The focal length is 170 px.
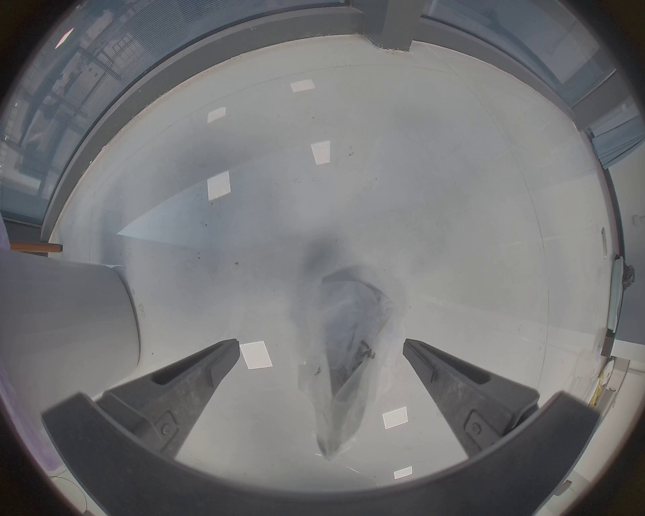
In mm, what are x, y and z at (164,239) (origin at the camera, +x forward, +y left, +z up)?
(149, 172, 22)

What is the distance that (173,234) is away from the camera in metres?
0.15

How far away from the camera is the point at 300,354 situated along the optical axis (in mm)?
144

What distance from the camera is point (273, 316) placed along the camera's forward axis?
146 millimetres

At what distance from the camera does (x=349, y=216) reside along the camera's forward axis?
14.7cm

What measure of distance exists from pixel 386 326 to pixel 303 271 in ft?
0.27

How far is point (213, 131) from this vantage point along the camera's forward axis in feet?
0.50

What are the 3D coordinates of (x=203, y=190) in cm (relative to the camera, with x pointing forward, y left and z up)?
(15.1, 12.1, 7.1)

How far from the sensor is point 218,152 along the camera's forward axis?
15.2cm

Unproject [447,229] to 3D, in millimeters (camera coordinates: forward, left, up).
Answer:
(141, -120, 28)

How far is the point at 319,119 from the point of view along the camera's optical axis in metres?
0.15

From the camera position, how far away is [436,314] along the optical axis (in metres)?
0.14

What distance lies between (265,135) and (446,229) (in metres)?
0.20

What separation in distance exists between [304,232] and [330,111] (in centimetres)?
13.9

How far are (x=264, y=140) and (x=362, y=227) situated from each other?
133 mm

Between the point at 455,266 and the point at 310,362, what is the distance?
159mm

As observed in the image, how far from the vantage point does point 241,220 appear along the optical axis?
0.489 ft

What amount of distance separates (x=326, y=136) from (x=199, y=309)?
0.21m
